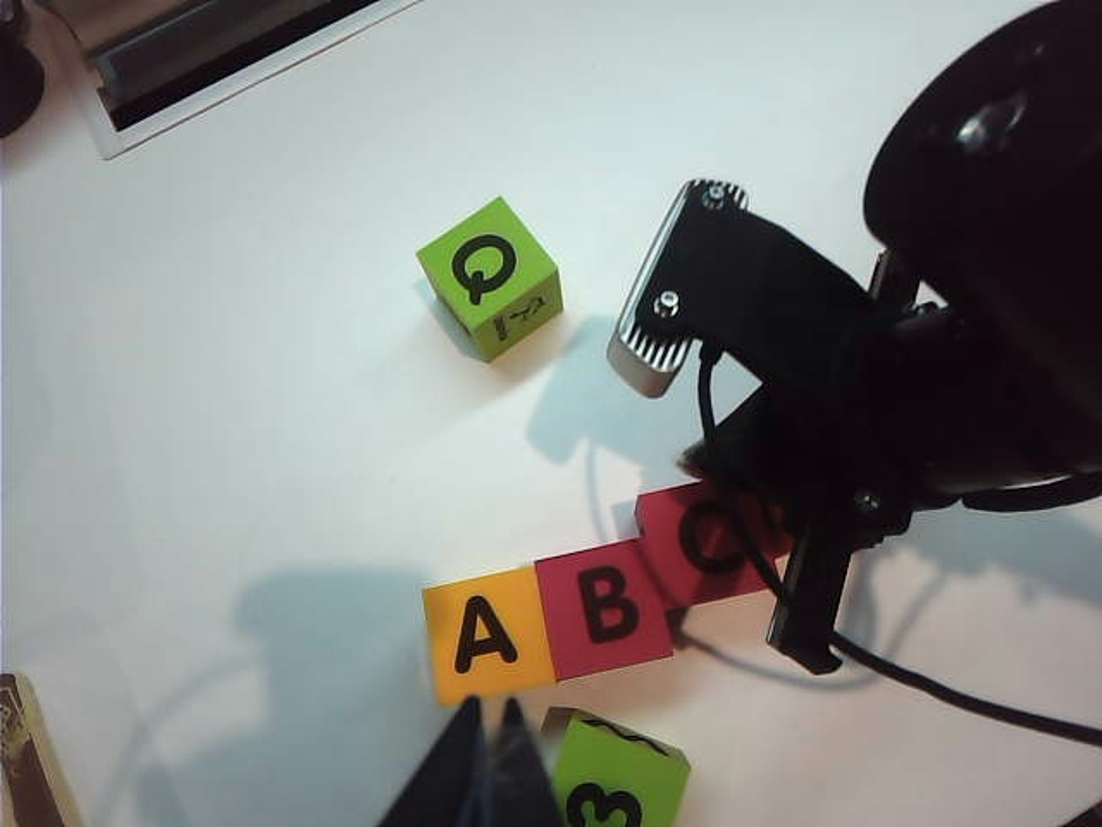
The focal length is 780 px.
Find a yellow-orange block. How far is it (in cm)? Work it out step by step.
Position in the image: (488, 636)
Opposite edges: (475, 578), (498, 692)
Apparent size = sqrt((498 - 475)^2 + (692 - 578)^2) = 116 px
Physical size: about 4.7 cm
Distance = focal length * physical size / apparent size = 780 * 4.7 / 116 = 31.6 cm
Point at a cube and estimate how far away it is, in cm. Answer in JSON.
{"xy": [691, 547], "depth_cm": 33.7}
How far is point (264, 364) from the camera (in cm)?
42.6
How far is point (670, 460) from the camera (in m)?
0.398
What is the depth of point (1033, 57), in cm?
15.8
